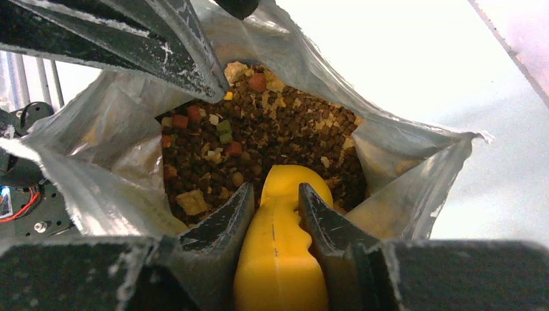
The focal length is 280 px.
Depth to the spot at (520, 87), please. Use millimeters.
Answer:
449
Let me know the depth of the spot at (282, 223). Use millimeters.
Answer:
100
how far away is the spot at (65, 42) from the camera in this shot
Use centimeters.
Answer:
8.6
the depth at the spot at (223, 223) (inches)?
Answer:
3.6
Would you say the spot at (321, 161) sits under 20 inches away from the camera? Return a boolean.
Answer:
true
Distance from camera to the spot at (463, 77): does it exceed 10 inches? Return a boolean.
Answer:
true
